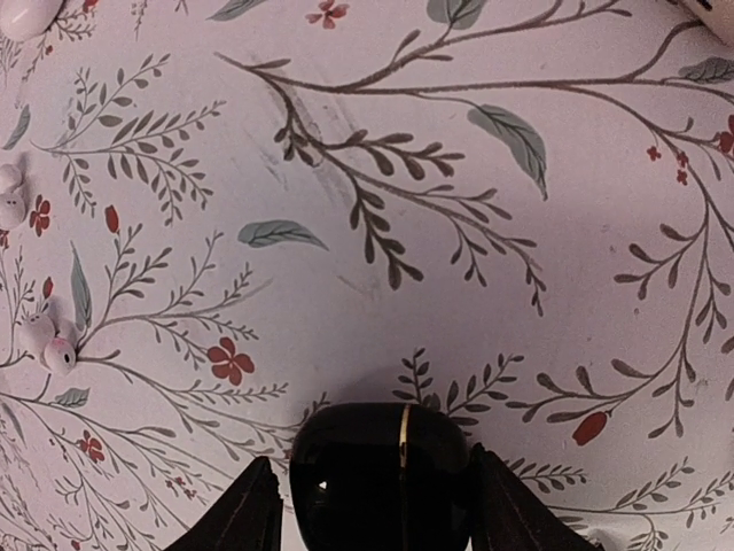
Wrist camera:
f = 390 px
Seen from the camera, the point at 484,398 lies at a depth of 9 cm.
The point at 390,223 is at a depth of 9 cm.
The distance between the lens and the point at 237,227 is 10 cm.
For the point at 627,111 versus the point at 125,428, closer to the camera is the point at 627,111.
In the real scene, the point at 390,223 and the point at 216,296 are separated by 5 cm, point to point.
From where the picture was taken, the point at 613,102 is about 8 cm away.
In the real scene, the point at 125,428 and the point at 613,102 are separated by 18 cm, point to point.
